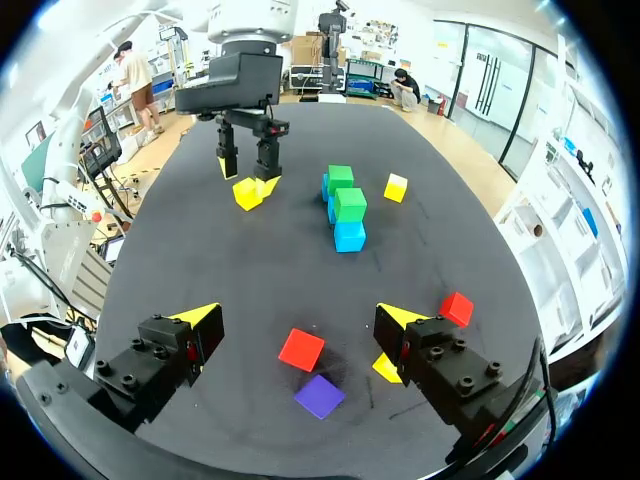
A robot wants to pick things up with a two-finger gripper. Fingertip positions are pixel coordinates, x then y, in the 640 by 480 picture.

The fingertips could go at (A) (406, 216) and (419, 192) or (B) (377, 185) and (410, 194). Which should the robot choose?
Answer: B

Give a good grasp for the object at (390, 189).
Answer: [[380, 186], [408, 197]]

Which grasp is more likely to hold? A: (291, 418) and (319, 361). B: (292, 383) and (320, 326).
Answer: B

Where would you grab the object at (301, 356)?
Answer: [[276, 341], [327, 362]]

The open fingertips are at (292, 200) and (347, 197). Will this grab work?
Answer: No

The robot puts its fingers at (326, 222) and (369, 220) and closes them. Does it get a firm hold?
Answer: Yes

